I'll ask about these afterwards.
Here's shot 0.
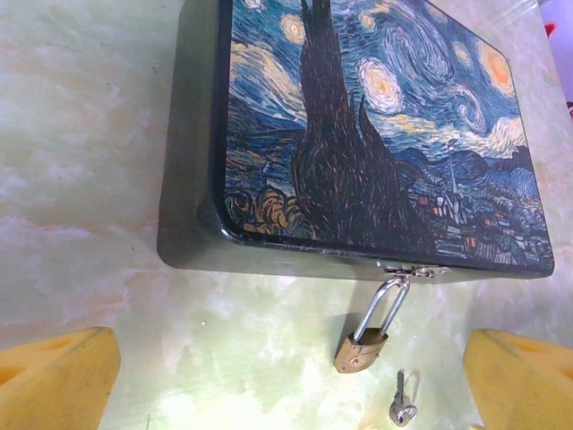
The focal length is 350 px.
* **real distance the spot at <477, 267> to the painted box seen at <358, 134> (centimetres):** 10
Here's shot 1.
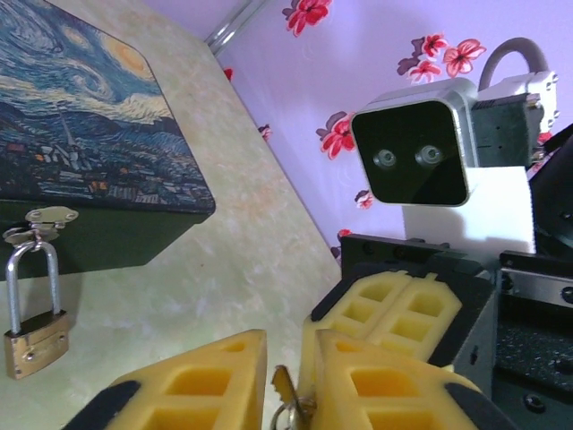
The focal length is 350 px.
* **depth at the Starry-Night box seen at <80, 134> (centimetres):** 20
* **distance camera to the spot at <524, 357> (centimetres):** 12
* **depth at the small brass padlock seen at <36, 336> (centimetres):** 18
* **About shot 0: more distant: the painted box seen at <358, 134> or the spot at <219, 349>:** spot at <219, 349>
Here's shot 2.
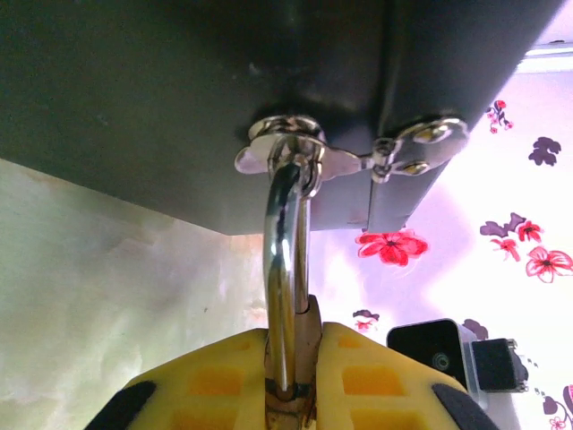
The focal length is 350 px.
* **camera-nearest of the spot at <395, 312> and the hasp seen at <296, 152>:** hasp seen at <296, 152>
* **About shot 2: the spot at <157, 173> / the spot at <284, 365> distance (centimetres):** 5
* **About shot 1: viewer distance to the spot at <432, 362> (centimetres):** 9
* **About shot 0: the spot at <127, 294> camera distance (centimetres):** 17
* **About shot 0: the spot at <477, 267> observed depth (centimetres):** 19
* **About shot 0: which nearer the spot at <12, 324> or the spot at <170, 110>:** spot at <12, 324>
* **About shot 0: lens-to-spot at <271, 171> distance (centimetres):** 13
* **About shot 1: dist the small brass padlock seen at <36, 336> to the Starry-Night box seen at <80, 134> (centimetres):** 11
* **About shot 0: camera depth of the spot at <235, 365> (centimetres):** 19
